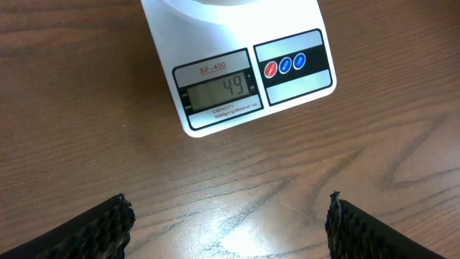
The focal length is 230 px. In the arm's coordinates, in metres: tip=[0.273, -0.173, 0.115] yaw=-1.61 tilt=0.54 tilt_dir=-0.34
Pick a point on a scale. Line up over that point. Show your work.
Scale: pixel (245, 51)
Going straight down, the gripper lands at: (207, 173)
Offset right in the image ≈ 0.029 m
Offset up in the image ≈ 0.108 m
Image right, in the arm's axes = (cos(yaw), sin(yaw)) = (cos(-1.61), sin(-1.61)) = (-0.039, -0.999)
Image up, in the arm's axes = (-sin(yaw), cos(yaw)) = (0.999, -0.039)
Move = offset right × image right + offset up × image up = 0.029 × (-0.039, -0.999) + 0.108 × (0.999, -0.039) = (0.107, -0.033) m
Goal = tip + move = (0.273, -0.173) + (0.107, -0.033) = (0.380, -0.206) m
Length of the move = √(0.107² + (-0.033)²) = 0.112 m
Lined up already (within 0.02 m)? 0.112 ≥ 0.02, so no
